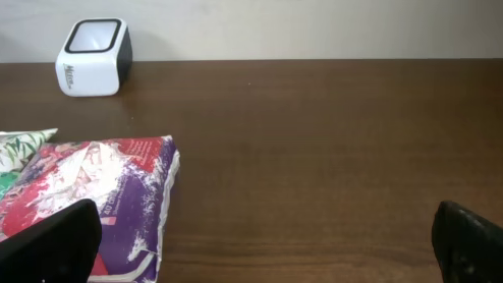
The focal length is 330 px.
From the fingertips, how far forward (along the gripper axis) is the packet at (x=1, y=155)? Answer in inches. ~7.9 inches
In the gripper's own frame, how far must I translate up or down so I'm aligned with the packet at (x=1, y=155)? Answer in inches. 4.6 inches down
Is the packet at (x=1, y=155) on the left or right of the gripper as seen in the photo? Left
